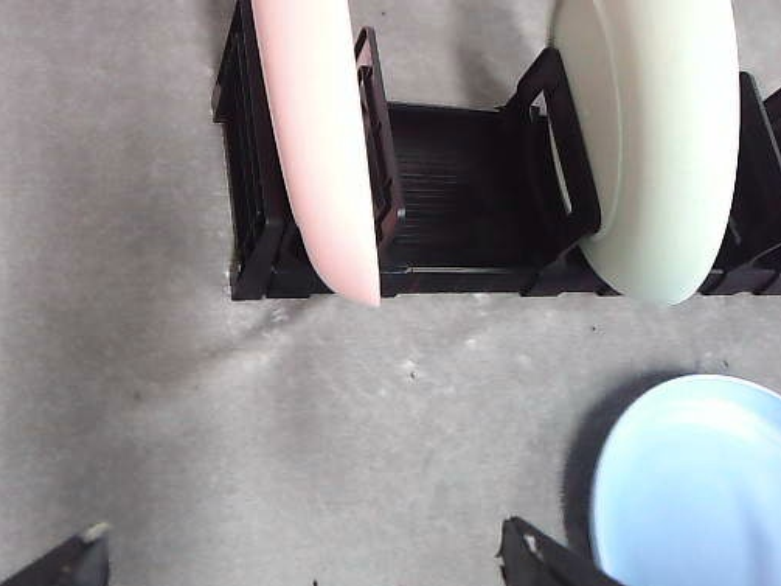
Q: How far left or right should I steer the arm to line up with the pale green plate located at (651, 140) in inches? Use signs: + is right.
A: 5
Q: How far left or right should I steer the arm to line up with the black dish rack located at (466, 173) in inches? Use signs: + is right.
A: 4
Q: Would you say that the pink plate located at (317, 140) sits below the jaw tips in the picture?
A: no
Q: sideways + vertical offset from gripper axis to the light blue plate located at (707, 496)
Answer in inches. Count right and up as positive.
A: 9, -5
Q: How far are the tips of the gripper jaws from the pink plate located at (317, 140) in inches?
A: 6
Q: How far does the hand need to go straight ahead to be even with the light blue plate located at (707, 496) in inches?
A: 10
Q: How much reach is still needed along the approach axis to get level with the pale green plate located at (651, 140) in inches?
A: 7
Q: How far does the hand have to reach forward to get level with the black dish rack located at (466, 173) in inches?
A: 13
